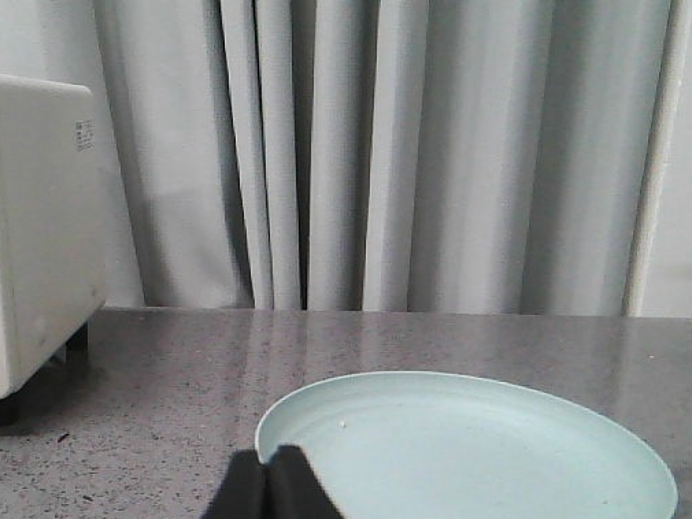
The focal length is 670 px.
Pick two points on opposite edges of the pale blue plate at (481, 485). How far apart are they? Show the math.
True size ≈ 18.3 cm
Edges: (258, 450), (672, 515)
Apparent size = √((672 - 258)² + (515 - 450)²) = 419 px
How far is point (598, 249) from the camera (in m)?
0.68
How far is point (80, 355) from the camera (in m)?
0.54
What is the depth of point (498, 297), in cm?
69.3
